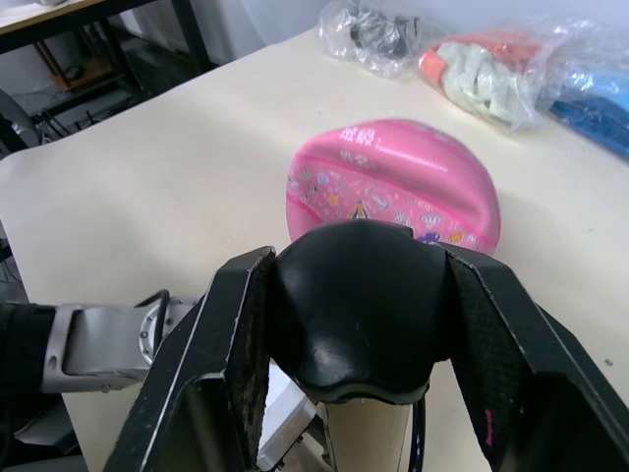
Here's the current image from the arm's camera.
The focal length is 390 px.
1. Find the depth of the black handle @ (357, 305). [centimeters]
7.4
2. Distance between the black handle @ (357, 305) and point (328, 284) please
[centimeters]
0.7
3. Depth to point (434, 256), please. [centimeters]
8.6
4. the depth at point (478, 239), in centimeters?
25.9
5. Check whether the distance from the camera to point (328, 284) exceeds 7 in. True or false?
false
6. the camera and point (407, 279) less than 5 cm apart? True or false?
false
